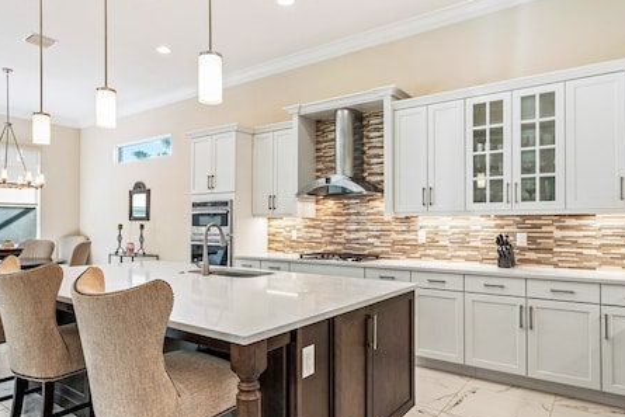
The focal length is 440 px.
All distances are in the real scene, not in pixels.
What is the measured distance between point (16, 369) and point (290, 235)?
11.3ft

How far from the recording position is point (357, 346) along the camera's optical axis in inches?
83.1

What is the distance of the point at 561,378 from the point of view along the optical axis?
315 centimetres

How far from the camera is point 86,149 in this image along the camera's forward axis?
7887 millimetres

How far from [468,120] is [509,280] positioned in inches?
53.4

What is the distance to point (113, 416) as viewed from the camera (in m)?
1.48

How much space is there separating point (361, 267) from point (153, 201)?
4.05 m

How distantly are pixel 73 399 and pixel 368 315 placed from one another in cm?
199

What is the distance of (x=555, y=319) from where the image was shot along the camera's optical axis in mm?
3177

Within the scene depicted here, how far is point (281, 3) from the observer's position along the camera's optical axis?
3.94 metres

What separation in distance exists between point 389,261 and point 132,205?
467 cm

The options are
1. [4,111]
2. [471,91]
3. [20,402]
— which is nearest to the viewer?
[20,402]

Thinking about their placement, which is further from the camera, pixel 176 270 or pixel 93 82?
pixel 93 82

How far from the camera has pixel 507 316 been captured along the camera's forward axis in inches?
132

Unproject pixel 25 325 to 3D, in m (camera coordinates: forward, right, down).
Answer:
(1.96, -1.34, 0.55)

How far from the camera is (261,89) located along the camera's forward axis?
5480mm

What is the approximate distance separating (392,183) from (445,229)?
0.66 meters

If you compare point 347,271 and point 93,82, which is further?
point 93,82

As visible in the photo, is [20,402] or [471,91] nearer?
[20,402]

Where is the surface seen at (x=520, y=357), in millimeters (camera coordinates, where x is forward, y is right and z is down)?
(3294, 1520, 1098)

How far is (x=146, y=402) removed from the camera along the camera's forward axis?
1.44 m

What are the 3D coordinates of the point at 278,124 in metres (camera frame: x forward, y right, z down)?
(4.92, -0.39, -0.94)

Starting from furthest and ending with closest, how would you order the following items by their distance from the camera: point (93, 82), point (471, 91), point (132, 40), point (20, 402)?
point (93, 82), point (132, 40), point (471, 91), point (20, 402)
